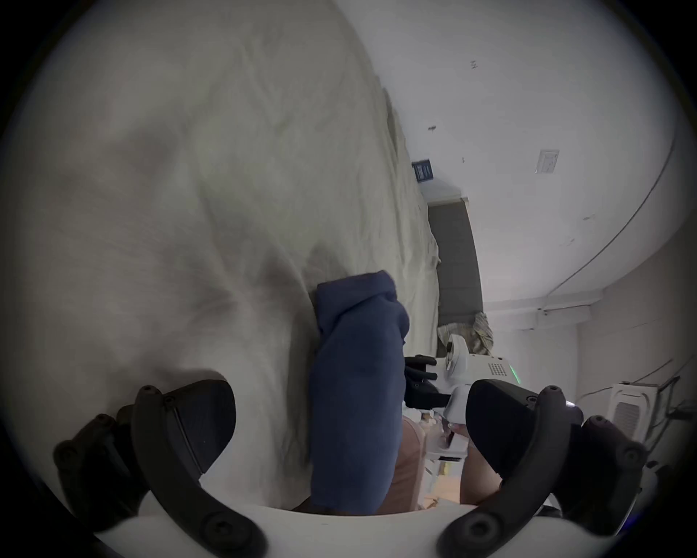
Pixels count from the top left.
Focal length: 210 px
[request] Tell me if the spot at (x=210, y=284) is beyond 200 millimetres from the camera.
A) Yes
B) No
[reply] B
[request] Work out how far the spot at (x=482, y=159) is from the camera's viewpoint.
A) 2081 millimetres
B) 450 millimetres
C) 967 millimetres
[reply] C
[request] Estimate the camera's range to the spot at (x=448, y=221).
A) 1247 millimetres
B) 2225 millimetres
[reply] A
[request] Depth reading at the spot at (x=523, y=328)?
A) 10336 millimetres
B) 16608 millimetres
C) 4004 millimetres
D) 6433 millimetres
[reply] C
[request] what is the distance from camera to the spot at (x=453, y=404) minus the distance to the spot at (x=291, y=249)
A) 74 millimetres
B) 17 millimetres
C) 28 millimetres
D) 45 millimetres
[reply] A
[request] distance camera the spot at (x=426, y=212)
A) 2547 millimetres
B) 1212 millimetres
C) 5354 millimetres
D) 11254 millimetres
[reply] B
